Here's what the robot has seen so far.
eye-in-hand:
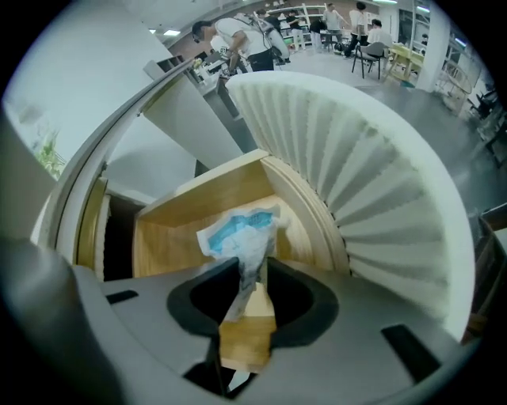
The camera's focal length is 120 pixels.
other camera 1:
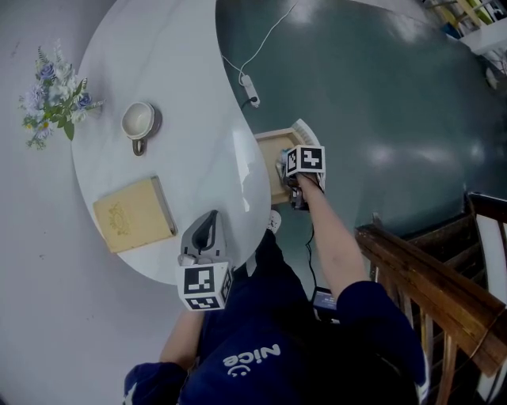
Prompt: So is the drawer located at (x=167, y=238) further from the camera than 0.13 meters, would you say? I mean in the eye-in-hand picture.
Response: yep

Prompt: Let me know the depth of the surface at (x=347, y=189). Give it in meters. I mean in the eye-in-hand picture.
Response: I'd say 0.048 meters.

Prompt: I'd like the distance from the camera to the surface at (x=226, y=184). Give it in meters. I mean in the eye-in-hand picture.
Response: About 0.150 meters from the camera.

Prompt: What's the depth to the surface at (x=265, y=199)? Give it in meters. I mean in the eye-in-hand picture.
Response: 0.209 meters or so.

